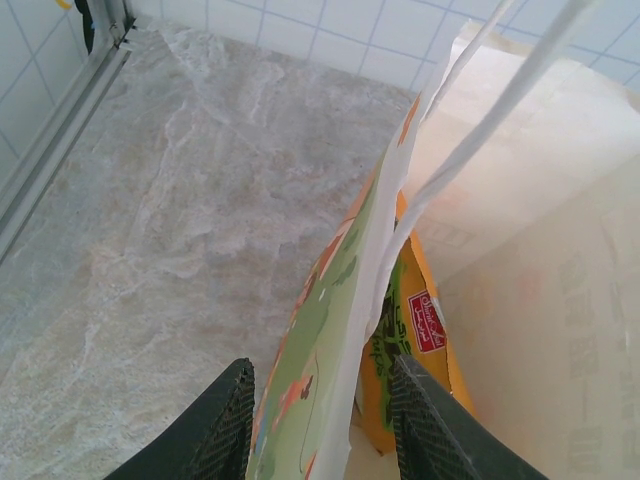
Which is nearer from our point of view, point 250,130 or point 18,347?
point 18,347

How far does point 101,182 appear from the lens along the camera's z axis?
1.274 feet

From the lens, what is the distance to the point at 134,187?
0.39m

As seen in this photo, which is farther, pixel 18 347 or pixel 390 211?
pixel 18 347

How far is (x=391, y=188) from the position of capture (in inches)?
4.66

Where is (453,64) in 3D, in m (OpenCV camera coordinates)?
(0.053, -0.070, 0.153)

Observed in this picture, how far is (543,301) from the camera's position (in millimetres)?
226

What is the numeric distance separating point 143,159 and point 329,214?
205 millimetres

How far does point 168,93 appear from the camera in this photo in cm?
45.8

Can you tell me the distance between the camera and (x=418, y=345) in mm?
220

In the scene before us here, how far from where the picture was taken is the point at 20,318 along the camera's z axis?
0.32m

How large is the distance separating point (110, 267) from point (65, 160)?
131 millimetres

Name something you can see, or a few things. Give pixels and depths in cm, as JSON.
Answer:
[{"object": "yellow packet", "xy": [415, 331], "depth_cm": 22.3}]

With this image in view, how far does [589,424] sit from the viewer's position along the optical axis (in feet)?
0.58

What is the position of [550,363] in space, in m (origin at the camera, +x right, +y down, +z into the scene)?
(0.125, 0.066, 0.210)

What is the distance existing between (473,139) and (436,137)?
20 millimetres

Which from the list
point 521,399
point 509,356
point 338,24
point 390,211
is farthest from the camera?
point 338,24

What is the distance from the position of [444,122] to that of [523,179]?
60 mm
